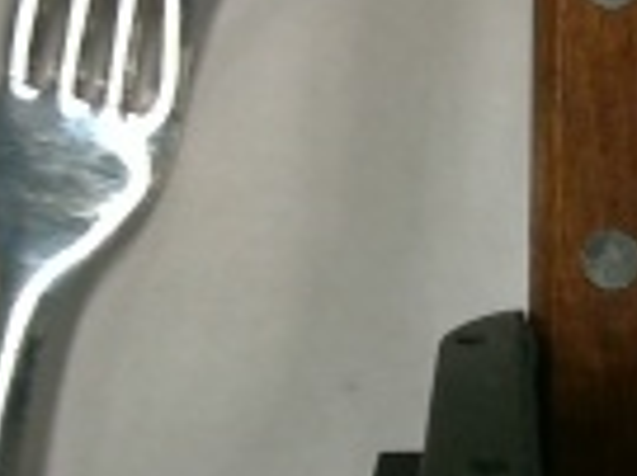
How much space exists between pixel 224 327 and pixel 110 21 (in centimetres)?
4.4

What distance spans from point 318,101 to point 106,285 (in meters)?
0.04

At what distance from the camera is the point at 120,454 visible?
14.1 centimetres

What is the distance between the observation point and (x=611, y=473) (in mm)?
85

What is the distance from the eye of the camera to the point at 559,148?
0.289ft

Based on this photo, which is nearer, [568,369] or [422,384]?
[568,369]

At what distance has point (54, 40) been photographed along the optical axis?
0.490ft

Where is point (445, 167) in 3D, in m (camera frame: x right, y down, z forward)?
(0.018, -0.010, 0.144)

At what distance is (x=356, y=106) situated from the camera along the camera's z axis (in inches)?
5.76

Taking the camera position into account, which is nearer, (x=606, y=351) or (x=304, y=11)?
(x=606, y=351)

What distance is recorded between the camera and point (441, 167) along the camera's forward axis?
14.4 centimetres

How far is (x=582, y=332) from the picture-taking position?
8.6 cm

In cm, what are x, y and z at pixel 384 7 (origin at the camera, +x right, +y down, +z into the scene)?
(1.0, -3.2, 14.8)

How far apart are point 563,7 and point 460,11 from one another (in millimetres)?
59

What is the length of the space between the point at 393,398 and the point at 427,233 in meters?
0.02

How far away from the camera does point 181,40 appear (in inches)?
5.86
